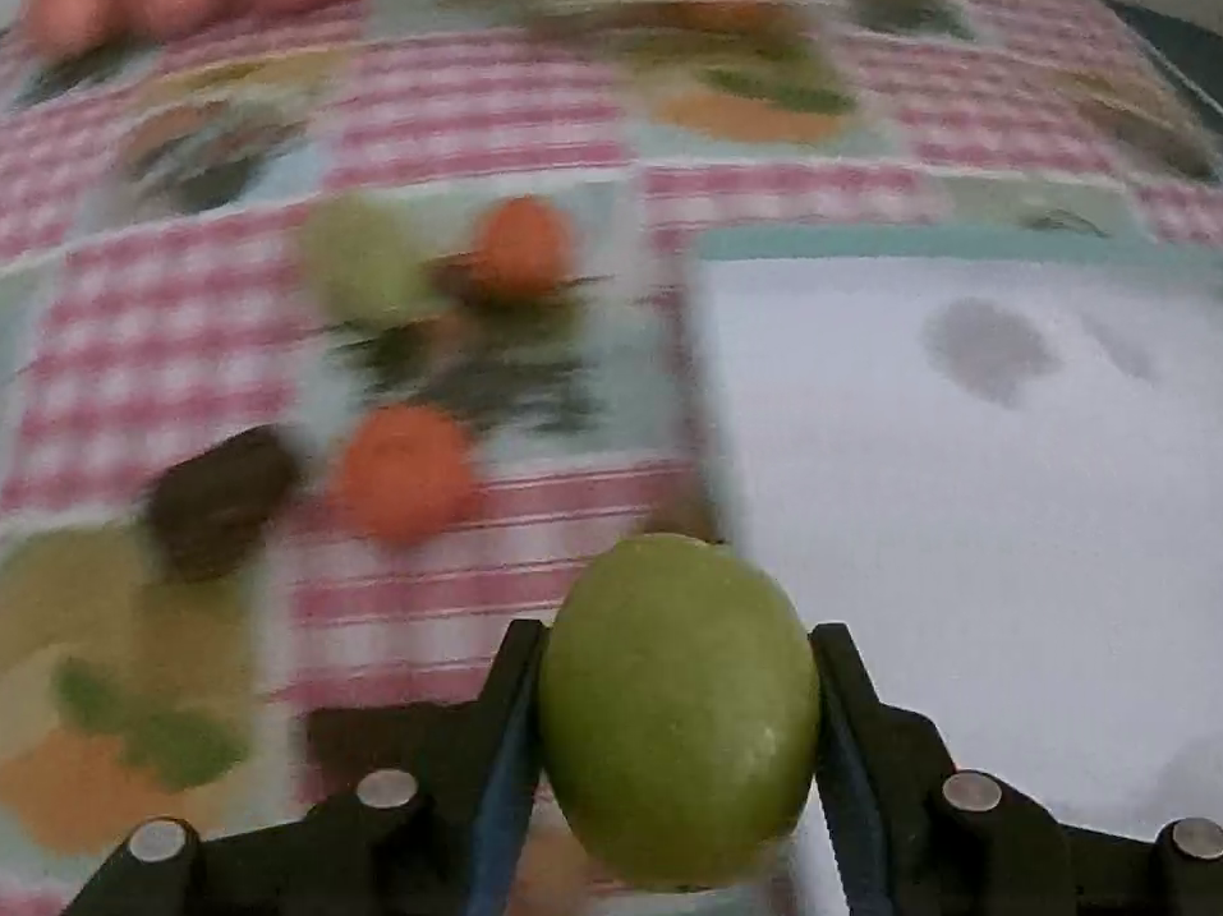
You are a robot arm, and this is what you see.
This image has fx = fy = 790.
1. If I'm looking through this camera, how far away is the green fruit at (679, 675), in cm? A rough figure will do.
9
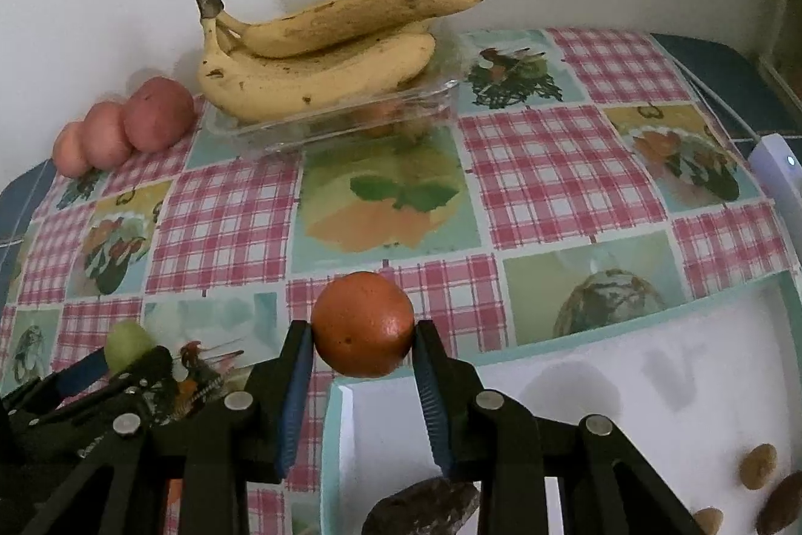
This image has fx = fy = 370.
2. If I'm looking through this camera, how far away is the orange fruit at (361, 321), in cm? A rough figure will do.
10
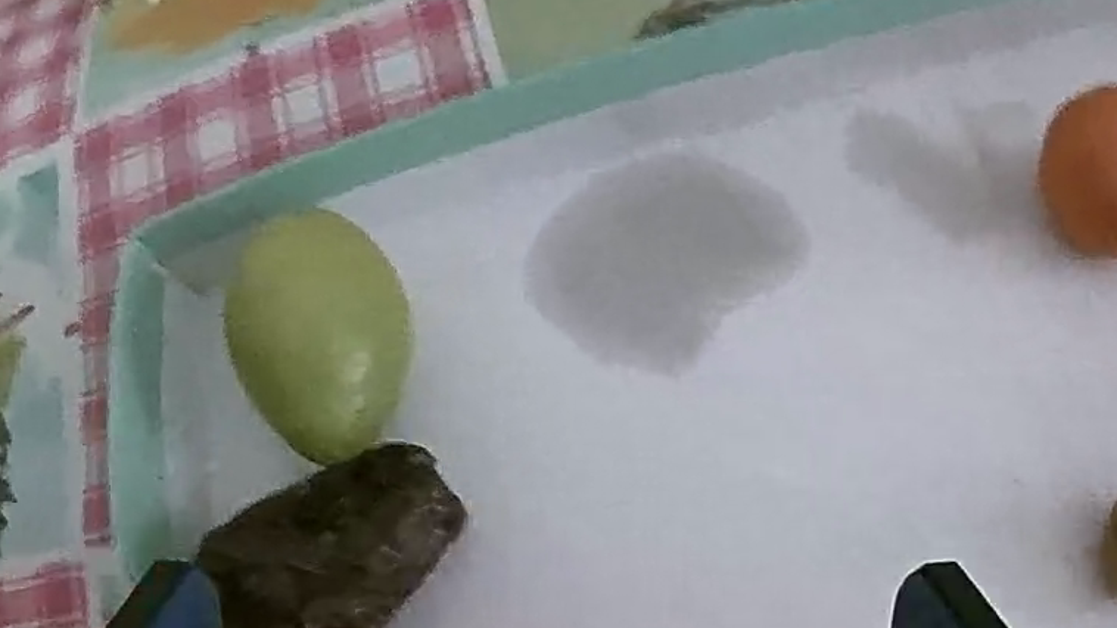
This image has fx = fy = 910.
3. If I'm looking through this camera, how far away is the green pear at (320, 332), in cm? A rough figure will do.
16
